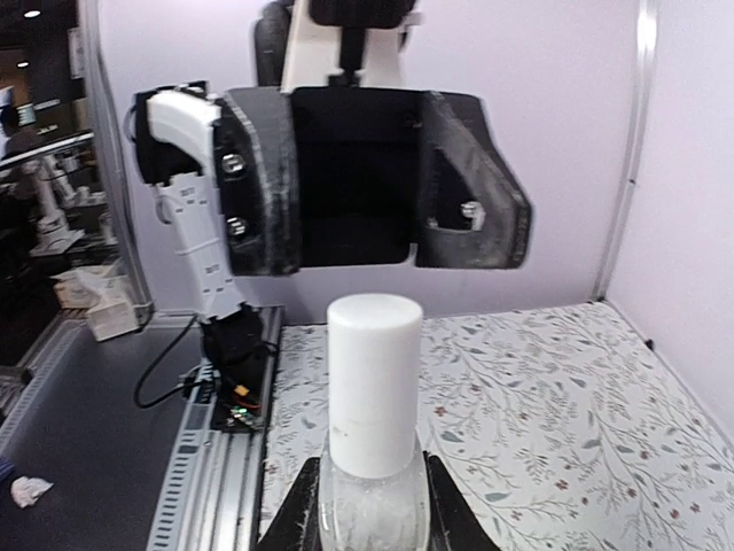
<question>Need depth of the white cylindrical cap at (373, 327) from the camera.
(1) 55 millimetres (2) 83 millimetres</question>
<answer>(1) 55 millimetres</answer>
